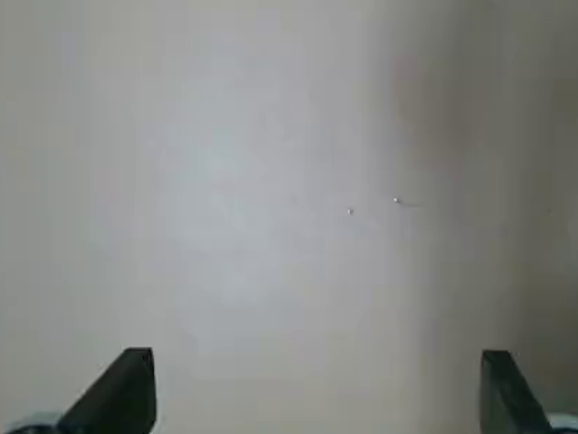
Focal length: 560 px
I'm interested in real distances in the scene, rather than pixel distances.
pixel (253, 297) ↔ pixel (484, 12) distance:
15 in
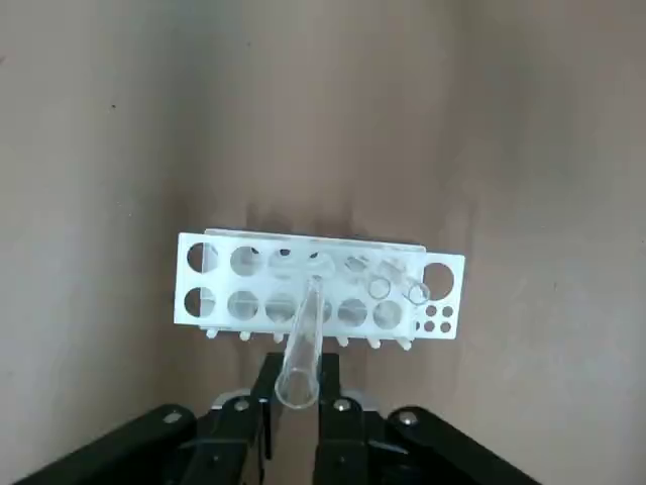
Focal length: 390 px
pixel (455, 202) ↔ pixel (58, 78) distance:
16 in
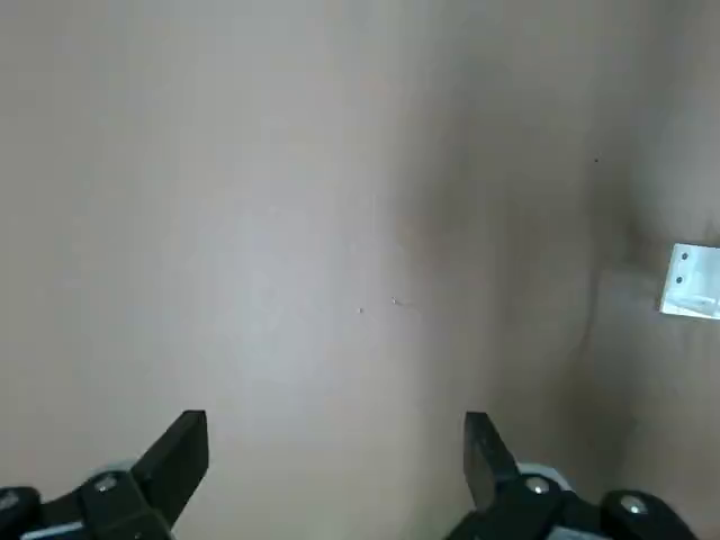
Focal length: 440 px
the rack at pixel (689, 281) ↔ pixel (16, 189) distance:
36 in
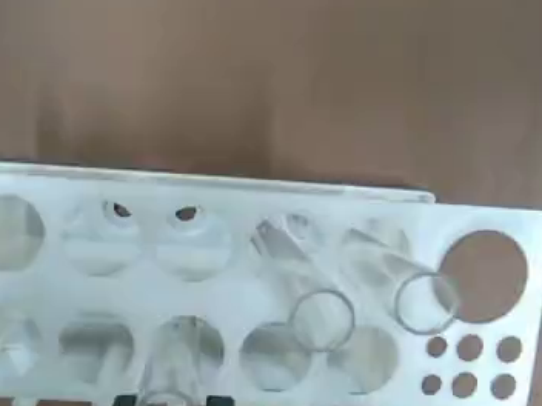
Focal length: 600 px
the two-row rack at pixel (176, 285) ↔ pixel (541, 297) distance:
5 in
